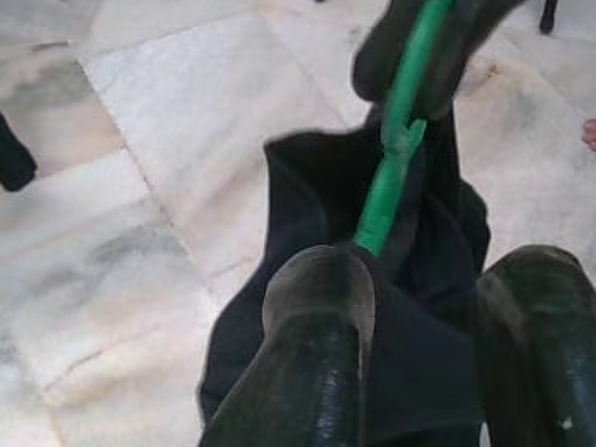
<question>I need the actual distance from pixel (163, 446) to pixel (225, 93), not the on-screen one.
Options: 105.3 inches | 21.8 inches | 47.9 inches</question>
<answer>21.8 inches</answer>
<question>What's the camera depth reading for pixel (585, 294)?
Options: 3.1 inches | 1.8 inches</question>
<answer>3.1 inches</answer>
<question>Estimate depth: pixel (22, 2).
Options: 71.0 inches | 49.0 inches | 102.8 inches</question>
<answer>49.0 inches</answer>
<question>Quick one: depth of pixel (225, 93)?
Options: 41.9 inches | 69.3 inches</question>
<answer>41.9 inches</answer>
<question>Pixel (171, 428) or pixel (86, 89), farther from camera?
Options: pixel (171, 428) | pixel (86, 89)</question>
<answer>pixel (86, 89)</answer>
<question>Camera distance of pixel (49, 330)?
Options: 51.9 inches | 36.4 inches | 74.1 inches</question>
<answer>36.4 inches</answer>
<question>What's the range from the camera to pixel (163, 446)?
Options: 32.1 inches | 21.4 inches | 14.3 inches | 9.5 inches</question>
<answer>32.1 inches</answer>
